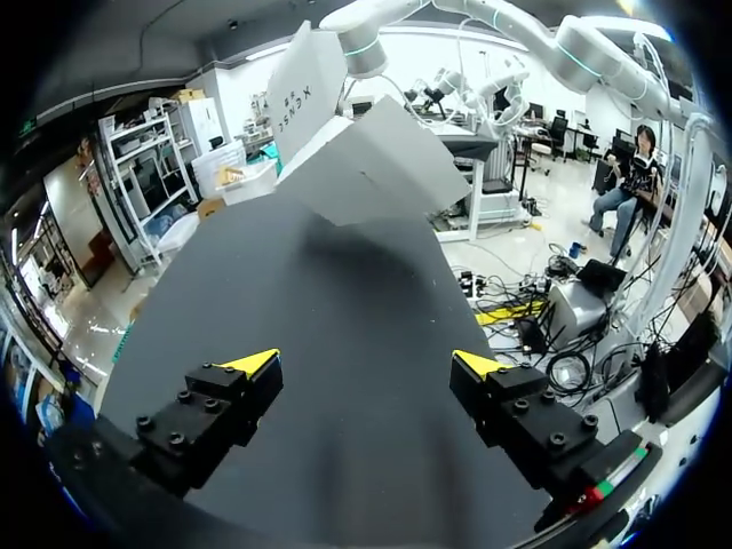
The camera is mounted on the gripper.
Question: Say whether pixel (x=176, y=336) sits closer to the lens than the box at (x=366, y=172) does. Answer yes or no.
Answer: no

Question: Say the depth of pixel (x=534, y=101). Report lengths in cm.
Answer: Close to 338 cm.

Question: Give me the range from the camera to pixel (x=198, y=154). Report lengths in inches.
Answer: Close to 113 in.

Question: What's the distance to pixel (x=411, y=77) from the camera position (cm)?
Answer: About 354 cm.

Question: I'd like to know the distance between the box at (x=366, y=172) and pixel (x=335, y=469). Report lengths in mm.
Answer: Around 298 mm, point to point.

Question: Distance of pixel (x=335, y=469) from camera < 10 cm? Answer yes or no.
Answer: no

